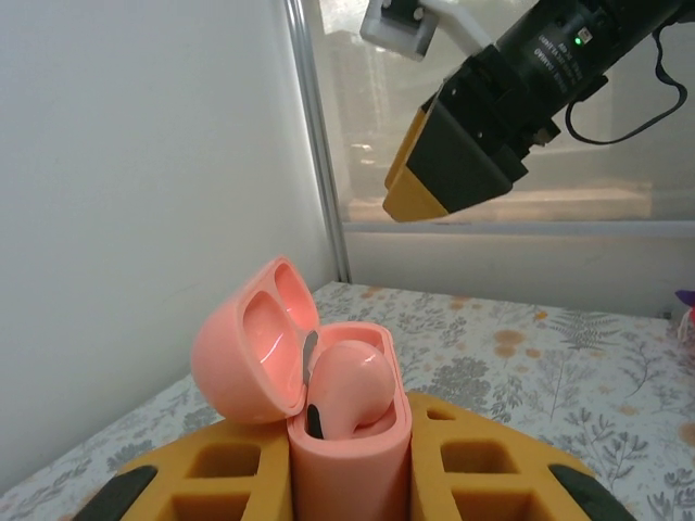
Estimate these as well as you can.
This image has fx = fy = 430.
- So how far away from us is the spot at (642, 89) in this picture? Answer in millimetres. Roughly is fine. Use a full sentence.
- From where the picture was taken, the spot at (642, 89) is about 651 millimeters away.
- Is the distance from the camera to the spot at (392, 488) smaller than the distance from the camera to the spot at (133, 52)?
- yes
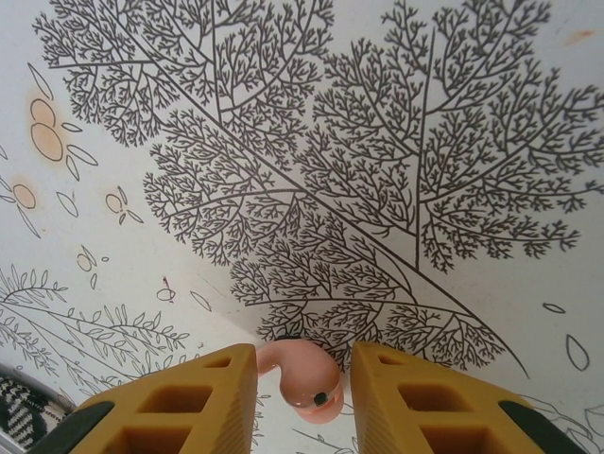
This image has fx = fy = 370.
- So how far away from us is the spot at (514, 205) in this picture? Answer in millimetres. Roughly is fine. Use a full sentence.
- From where the picture was taken, the spot at (514, 205) is about 66 millimeters away.
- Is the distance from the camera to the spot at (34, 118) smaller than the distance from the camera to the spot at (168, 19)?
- no
